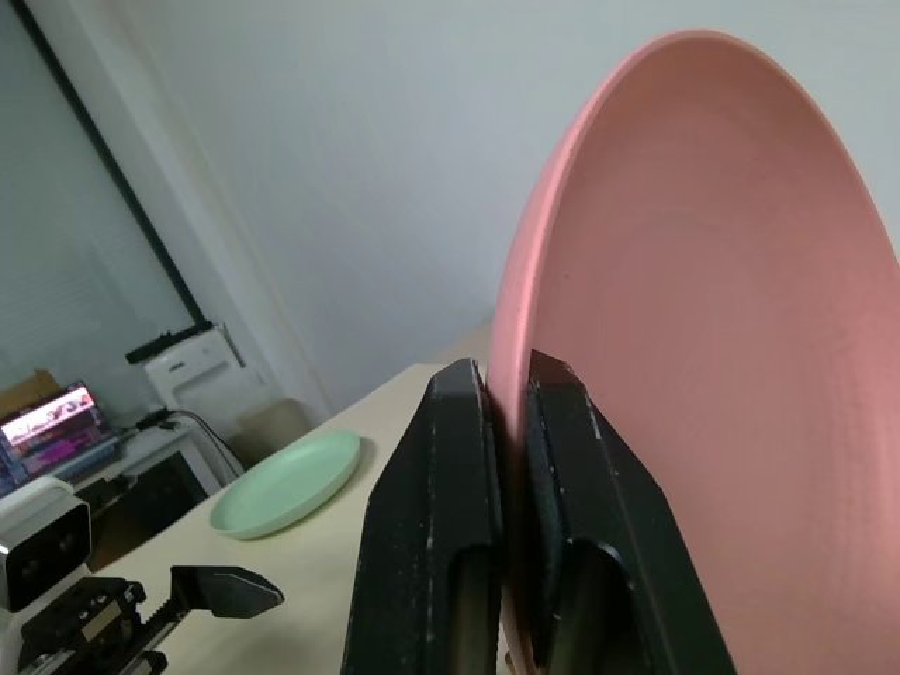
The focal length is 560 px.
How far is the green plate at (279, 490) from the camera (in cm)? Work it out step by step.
Actual span ≈ 19.1 cm
Edge pixels: (215, 529), (359, 443)
Apparent span = sqrt((359 - 215)^2 + (529 - 443)^2) = 168 px
Depth = focal length * actual span / apparent span = 560 * 19.1 / 168 = 63.7 cm
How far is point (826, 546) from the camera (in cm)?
16.3
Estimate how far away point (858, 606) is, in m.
0.156
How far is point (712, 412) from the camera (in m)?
0.154
